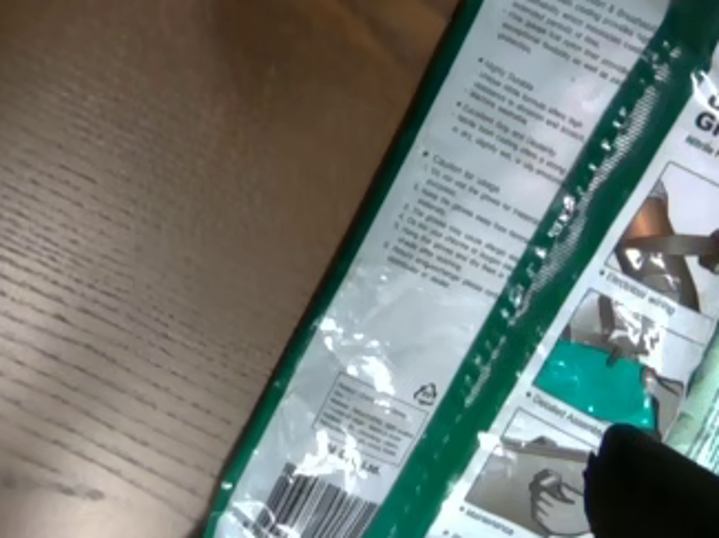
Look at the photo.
What's the horizontal offset of the printed barcode from the tool tip in this view?
Answer: right 1.3 cm
The printed barcode: how far in front of the fingers, along the direction the hand points?
[1] 2.2 cm
[2] 3.7 cm
[3] 6.3 cm
[4] 10.7 cm
Answer: [4] 10.7 cm
